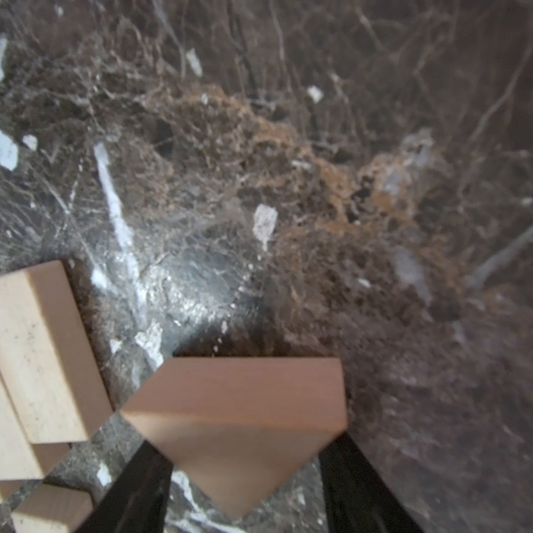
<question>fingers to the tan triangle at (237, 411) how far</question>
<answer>approx. 2.9 cm</answer>
